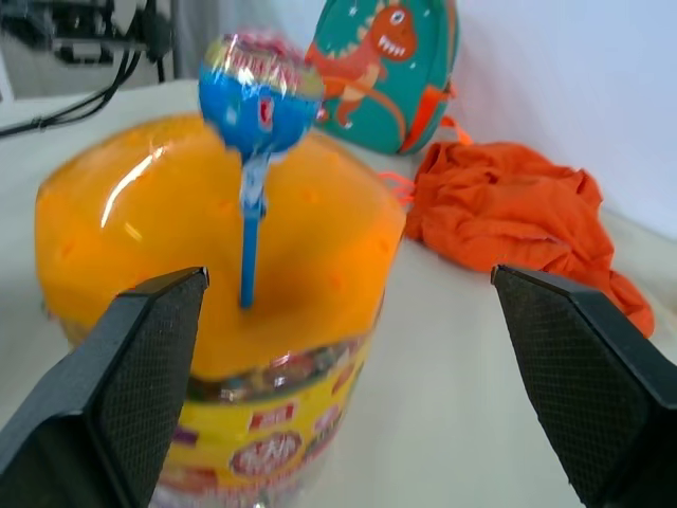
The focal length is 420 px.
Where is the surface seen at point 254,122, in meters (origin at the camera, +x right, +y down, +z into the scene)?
(-0.018, -0.030, 0.097)

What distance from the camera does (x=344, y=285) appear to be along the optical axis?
6.01 inches

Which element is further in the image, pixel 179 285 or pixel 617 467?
pixel 179 285

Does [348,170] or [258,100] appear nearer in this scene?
[258,100]

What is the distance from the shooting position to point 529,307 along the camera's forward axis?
0.09m

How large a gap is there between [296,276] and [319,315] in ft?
0.05

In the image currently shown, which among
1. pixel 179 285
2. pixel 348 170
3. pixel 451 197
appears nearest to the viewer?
pixel 179 285

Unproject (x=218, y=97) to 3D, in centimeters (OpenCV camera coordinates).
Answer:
(-2.6, -3.5, 9.5)

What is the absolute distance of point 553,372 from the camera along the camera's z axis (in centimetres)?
7.8

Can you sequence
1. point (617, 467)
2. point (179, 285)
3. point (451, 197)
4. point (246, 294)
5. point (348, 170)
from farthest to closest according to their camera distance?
point (451, 197) > point (348, 170) > point (246, 294) > point (179, 285) > point (617, 467)

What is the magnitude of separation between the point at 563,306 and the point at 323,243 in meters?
0.09

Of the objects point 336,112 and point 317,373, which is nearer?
point 317,373

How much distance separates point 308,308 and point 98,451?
0.09 metres

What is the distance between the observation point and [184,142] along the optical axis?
0.16 m

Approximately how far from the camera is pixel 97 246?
134 mm

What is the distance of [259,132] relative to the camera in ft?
0.32

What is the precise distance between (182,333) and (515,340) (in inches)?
2.90

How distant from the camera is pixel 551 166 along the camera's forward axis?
0.63m

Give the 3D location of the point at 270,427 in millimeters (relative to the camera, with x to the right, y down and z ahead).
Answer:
(-25, 70, 167)

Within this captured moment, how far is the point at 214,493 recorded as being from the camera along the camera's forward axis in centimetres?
19.5

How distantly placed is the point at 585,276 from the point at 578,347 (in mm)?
488

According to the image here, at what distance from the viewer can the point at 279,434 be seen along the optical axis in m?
0.17

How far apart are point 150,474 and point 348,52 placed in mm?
715
